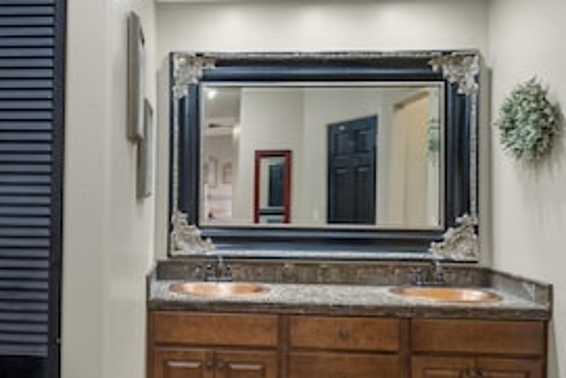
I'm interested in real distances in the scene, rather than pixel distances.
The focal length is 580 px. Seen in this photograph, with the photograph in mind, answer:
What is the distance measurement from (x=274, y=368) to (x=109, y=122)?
5.66 ft

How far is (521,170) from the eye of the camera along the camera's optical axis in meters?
3.25

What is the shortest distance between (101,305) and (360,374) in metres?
1.72

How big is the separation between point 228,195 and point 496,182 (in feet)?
4.85

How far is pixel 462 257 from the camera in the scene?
3.57 meters

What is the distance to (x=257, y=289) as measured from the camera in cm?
323

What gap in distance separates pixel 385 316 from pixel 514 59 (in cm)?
149

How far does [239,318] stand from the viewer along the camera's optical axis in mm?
2867

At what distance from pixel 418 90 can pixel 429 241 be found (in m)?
0.86

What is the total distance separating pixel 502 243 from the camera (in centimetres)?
348

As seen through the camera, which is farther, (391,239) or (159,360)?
(391,239)

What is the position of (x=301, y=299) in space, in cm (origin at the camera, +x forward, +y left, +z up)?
(295, -7, -55)

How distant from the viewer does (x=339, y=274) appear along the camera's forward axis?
347cm

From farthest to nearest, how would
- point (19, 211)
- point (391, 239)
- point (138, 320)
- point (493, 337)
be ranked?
point (391, 239) → point (493, 337) → point (138, 320) → point (19, 211)

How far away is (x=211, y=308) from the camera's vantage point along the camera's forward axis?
2842 mm

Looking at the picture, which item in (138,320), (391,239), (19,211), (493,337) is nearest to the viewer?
(19,211)

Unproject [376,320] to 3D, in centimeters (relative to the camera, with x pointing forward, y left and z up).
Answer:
(296, -42, -64)

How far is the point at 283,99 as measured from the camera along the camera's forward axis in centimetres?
351

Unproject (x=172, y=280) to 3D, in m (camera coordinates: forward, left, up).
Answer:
(3.33, 0.66, -0.54)

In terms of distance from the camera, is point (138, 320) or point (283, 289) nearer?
point (138, 320)

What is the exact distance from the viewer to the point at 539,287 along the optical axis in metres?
3.07

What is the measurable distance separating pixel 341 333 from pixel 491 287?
1067 millimetres
